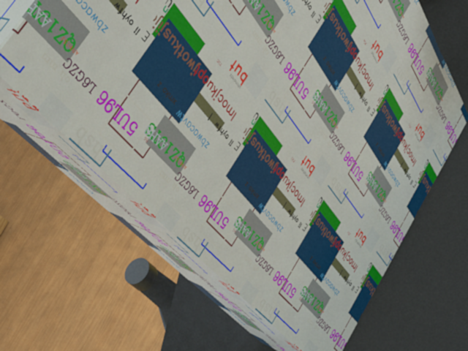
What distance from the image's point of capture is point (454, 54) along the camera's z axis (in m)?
0.56

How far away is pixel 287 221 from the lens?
0.40 metres

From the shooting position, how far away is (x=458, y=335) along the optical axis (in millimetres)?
448

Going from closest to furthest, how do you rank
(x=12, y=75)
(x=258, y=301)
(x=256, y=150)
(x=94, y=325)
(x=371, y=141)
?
(x=12, y=75) → (x=256, y=150) → (x=258, y=301) → (x=371, y=141) → (x=94, y=325)

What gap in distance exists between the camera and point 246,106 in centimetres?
36.0

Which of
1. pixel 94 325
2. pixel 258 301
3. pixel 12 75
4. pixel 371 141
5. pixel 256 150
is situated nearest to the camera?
pixel 12 75

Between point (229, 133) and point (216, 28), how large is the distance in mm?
49

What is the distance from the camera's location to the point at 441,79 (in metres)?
0.48

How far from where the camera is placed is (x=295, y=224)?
41.0 centimetres

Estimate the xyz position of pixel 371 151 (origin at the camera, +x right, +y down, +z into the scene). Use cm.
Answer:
(7.8, -1.4, 44.7)

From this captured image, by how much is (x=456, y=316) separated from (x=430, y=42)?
16.3cm

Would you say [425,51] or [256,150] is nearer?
[256,150]

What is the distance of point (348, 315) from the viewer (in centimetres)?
47.2

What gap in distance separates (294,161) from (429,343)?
0.475ft

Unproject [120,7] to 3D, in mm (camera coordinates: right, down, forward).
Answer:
(-43, -63, 295)

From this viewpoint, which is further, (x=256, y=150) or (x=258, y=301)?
(x=258, y=301)

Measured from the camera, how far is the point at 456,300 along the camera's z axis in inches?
18.10

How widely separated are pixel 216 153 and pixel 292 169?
0.06 metres

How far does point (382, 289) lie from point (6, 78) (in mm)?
296

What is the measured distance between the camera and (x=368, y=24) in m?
0.41

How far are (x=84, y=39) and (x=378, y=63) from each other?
0.647 ft

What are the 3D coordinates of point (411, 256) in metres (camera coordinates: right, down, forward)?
(0.111, 0.051, 0.490)

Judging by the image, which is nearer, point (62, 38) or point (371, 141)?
point (62, 38)
